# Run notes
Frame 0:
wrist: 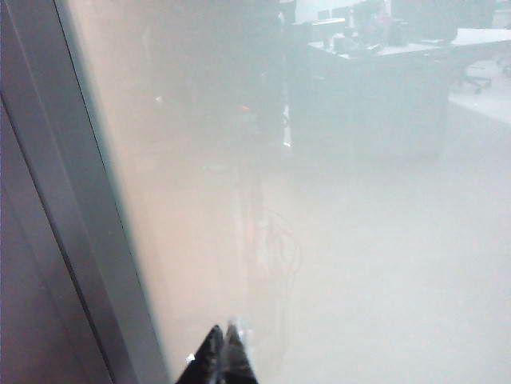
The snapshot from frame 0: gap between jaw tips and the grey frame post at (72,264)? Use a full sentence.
The gap between the jaw tips and the grey frame post at (72,264) is about 30.2 centimeters.
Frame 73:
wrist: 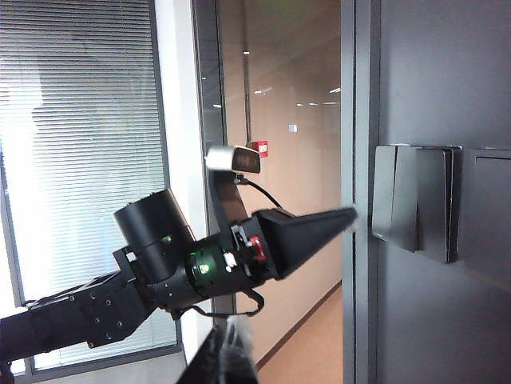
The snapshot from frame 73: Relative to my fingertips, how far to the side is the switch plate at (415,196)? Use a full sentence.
The left-right offset of the switch plate at (415,196) with respect to the end effector is 13.1 centimeters to the right.
